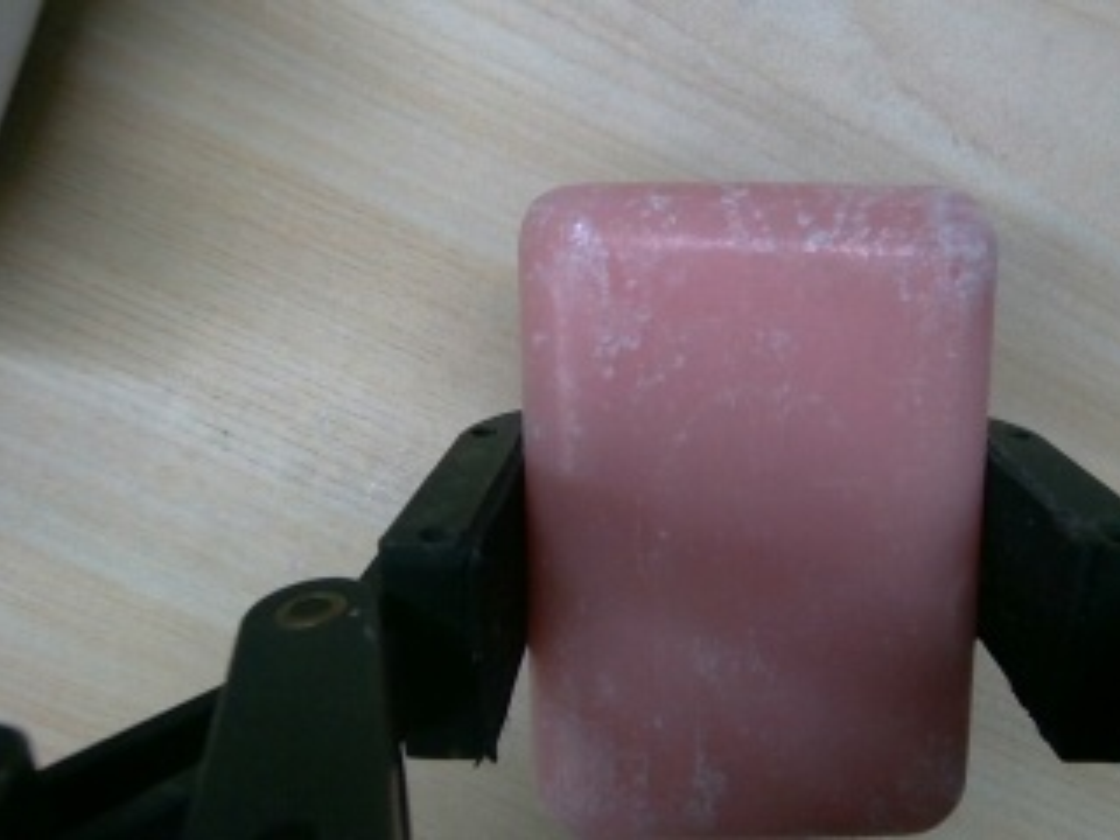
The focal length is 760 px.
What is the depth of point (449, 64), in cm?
12.6
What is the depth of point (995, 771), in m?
0.136
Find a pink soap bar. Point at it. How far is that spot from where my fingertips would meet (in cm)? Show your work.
Where the fingertips would meet: pixel (737, 478), depth ≈ 11.2 cm
Pink soap bar: pixel (757, 320), depth ≈ 7.2 cm
Ahead = object depth - fingertip depth = 7.2 - 11.2 = -4.0 cm
Right of the fingertips ≈ -0.1 cm
Down from the fingertips ≈ -1.8 cm
Straight-line distance = √(ahead² + right² + down²) = √((-4.0)² + (-0.1)² + (-1.8)²) = 4.4 cm
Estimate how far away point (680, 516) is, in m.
0.074
